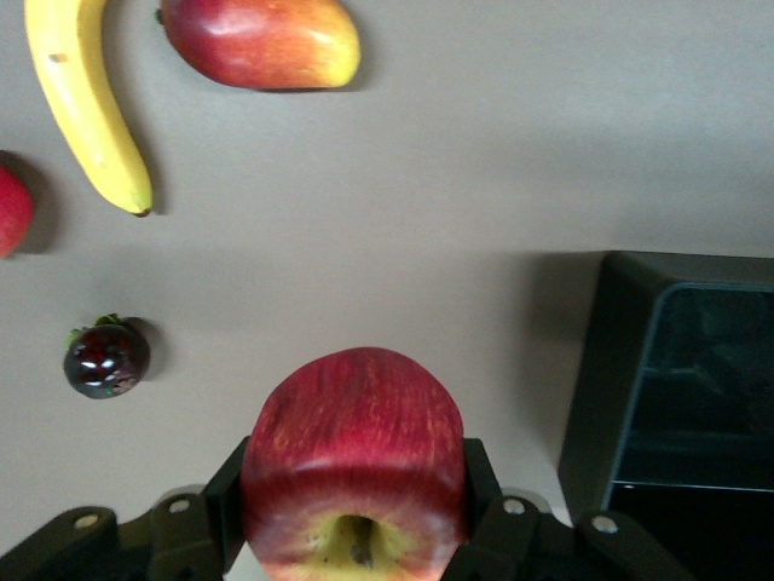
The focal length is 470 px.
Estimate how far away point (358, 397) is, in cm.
13.6
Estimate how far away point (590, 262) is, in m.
0.367
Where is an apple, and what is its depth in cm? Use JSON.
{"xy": [353, 437], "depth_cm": 12.2}
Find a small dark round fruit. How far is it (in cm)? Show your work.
Pixel: (107, 358)
Endpoints: (97, 324), (116, 394)
Apparent span = sqrt((116 - 97)^2 + (394 - 324)^2) = 73 px
Physical span ≈ 5.7 cm
Distance = focal length * physical span / apparent span = 470 * 5.7 / 73 = 36.7 cm
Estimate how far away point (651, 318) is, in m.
0.274
